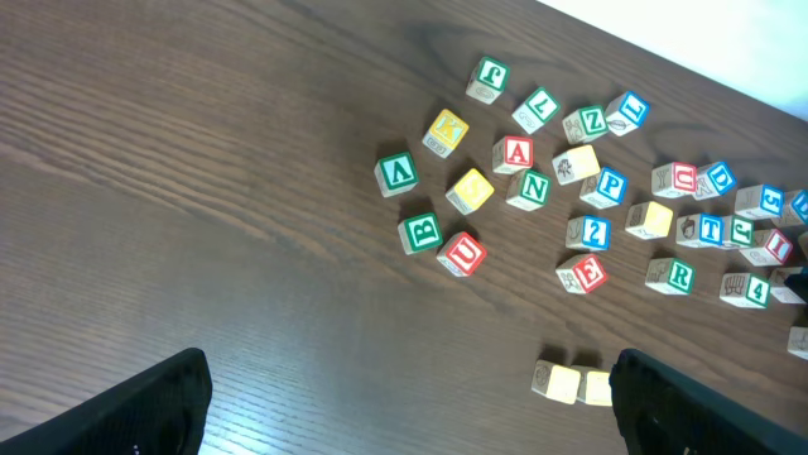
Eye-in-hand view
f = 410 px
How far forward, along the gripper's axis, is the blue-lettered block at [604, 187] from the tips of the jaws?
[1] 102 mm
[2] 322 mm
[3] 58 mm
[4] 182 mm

2

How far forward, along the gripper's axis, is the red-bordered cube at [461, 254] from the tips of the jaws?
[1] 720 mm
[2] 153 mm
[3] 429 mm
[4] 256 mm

4

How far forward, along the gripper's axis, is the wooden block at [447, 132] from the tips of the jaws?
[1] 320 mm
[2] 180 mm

1

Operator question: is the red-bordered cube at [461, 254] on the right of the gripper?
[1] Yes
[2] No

1

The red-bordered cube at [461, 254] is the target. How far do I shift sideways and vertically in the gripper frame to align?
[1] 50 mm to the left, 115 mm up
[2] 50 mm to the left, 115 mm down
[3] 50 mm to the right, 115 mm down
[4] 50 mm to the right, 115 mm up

3

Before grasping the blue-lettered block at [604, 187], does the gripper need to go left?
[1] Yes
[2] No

2

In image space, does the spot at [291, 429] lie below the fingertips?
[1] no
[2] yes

2

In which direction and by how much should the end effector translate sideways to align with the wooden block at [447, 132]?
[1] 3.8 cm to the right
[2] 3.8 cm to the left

1

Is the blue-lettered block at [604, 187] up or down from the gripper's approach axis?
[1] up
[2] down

2

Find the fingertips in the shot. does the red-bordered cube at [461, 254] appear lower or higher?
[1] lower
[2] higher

2

